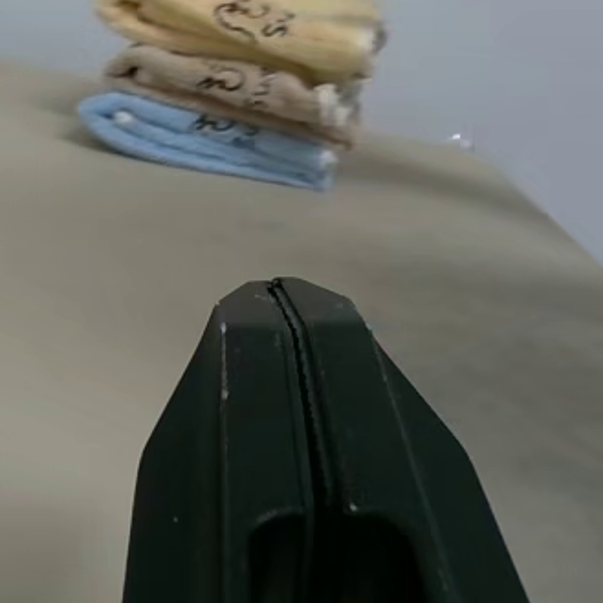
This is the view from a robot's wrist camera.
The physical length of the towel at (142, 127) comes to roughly 15.4 centimetres.
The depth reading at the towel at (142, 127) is 42.6 centimetres.
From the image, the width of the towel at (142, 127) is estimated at 3.2 centimetres.
